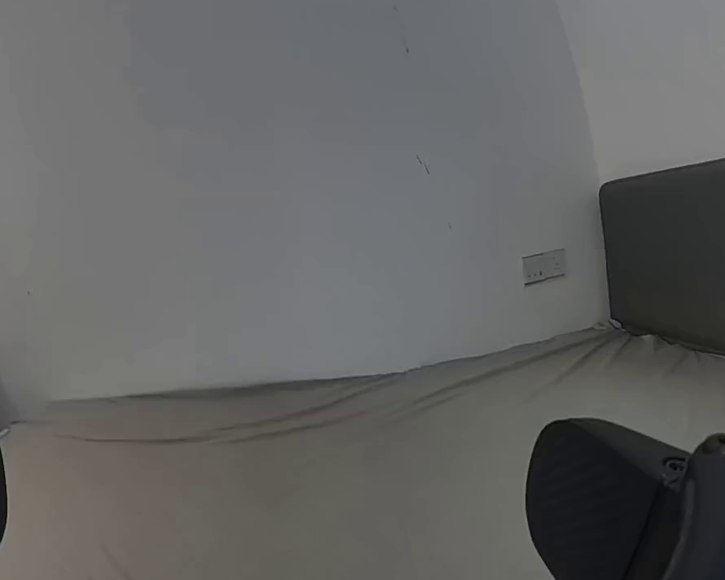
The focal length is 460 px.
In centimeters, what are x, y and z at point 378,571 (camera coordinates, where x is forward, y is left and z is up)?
(61.6, -4.1, -41.5)

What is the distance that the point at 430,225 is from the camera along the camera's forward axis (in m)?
1.484

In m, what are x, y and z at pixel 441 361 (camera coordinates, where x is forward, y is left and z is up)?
(1.544, -0.267, -0.240)

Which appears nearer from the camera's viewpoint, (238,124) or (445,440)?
(445,440)

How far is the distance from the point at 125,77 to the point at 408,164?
0.987 meters

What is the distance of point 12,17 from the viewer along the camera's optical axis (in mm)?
1140

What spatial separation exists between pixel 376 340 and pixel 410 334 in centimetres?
11.1

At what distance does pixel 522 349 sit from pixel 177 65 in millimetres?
1480

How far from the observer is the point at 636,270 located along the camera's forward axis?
139.5 cm

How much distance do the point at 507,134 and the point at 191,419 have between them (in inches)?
52.92

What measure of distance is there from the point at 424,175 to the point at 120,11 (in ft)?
3.918

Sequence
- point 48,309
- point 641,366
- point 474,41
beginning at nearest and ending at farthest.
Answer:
1. point 641,366
2. point 48,309
3. point 474,41

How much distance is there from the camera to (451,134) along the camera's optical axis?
1464 millimetres

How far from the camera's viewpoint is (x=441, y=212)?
1.485 metres

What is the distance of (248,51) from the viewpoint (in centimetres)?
132.1

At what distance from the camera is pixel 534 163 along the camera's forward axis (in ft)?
4.997

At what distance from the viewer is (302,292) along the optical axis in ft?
4.729

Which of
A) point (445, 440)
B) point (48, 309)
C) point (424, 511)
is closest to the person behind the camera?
point (424, 511)

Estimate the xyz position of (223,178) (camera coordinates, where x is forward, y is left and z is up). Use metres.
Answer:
(1.359, 0.428, 0.342)

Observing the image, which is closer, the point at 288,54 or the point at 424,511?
the point at 424,511

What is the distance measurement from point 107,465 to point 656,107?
1.794 m

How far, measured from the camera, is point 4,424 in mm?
1327
